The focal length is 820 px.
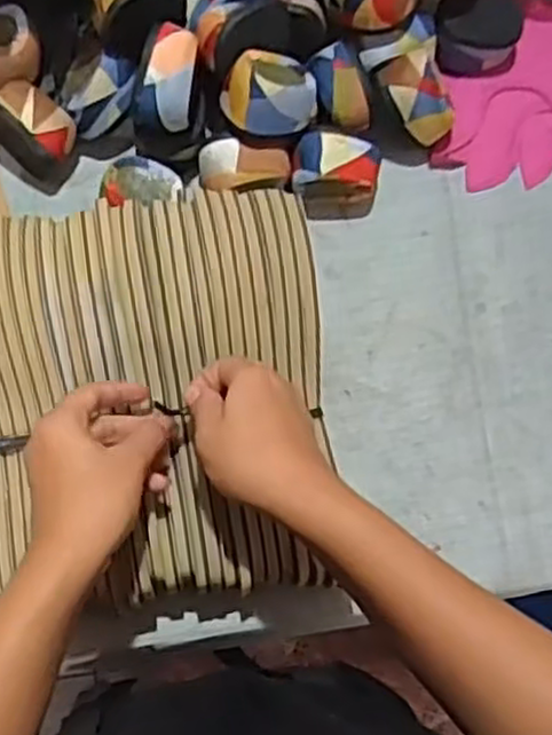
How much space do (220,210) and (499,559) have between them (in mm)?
291

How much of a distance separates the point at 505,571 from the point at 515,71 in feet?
1.216

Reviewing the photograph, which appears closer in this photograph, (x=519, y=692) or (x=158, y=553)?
(x=519, y=692)

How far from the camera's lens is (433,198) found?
0.641 meters

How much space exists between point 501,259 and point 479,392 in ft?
0.332

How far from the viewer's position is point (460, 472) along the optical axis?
0.576 m

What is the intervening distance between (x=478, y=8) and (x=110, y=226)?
12.69 inches

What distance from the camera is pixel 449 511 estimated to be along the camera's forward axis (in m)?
0.565

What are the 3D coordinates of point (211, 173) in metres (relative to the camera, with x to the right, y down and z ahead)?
(-0.046, -0.132, 0.587)

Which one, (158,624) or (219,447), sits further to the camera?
(158,624)

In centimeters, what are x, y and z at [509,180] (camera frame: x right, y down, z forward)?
(16.7, -13.3, 64.8)

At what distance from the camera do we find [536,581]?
0.552 metres

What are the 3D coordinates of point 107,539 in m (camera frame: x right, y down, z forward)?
(-0.081, 0.083, 0.384)

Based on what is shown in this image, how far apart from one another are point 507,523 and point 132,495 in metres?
0.282

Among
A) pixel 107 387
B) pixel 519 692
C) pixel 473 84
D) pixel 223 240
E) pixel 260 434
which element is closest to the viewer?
pixel 519 692

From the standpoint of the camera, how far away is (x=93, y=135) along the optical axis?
601 millimetres

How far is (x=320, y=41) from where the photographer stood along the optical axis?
629mm

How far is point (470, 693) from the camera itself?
1.165ft

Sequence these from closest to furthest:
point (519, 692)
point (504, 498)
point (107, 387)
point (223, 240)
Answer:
point (519, 692) < point (107, 387) < point (223, 240) < point (504, 498)

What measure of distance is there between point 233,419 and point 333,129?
281 millimetres

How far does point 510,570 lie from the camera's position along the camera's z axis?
0.552 metres

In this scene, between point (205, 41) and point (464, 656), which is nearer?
point (464, 656)

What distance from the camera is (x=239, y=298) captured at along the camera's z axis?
0.503 meters
